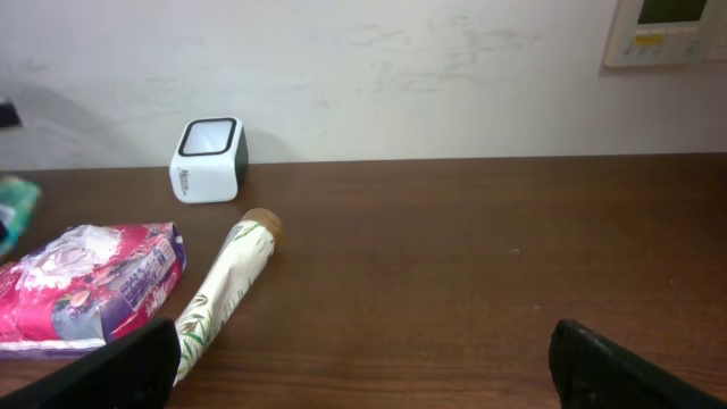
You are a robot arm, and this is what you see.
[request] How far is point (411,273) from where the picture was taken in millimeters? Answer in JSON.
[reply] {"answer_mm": 372}
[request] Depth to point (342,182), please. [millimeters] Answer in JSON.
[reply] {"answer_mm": 562}
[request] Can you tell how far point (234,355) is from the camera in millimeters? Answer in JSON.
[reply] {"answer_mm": 295}
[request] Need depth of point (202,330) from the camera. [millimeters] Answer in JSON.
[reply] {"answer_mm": 272}
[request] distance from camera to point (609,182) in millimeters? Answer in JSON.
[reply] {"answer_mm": 524}
